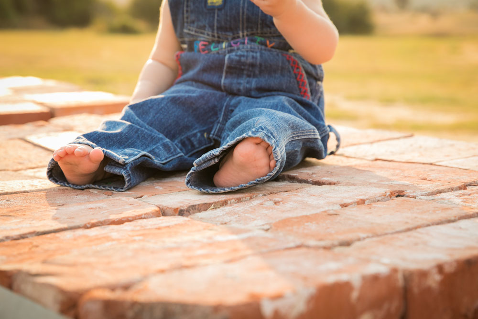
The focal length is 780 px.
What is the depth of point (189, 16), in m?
0.978
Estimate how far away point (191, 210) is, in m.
0.726
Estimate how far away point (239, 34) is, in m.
0.946
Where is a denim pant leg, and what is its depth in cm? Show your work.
Pixel: (153, 137)
Opposite edges: (57, 183), (226, 97)
Span in pixels = √((226 - 57)² + (183 - 97)²) = 190 px
Actual span ≈ 21.8 cm
Depth = focal length · actual span / span in pixels = 780 · 21.8 / 190 = 89.5 cm
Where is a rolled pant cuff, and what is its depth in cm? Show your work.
Pixel: (214, 158)
Opposite edges: (185, 181), (284, 148)
Span in pixels = √((284 - 185)² + (181 - 148)²) = 104 px
Actual span ≈ 10.6 cm
Depth = focal length · actual span / span in pixels = 780 · 10.6 / 104 = 79.5 cm
